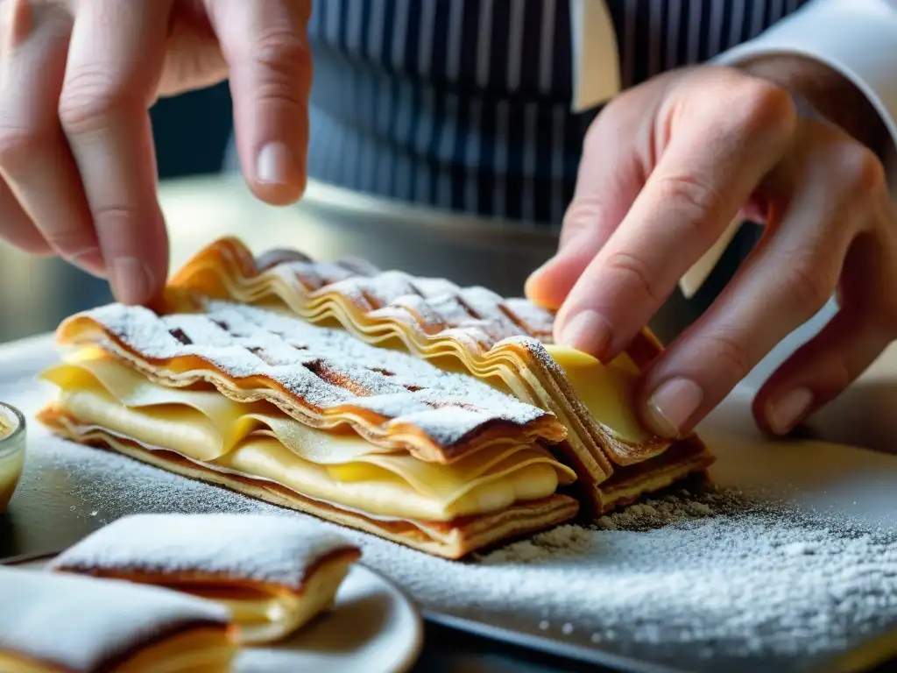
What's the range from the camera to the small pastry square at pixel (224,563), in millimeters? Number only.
388

